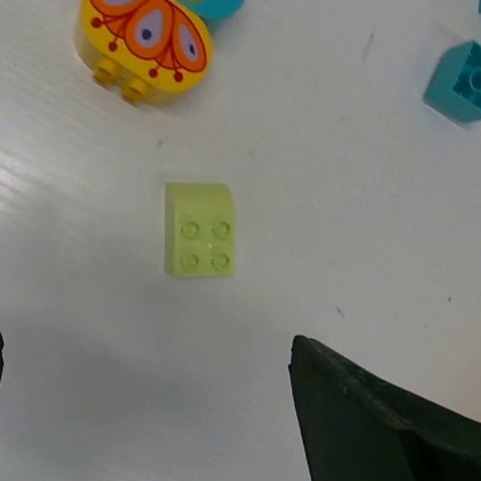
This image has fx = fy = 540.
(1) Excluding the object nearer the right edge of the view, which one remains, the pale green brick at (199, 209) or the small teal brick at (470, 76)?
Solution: the pale green brick
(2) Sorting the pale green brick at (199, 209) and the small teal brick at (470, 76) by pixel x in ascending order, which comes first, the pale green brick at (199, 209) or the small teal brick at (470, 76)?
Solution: the pale green brick
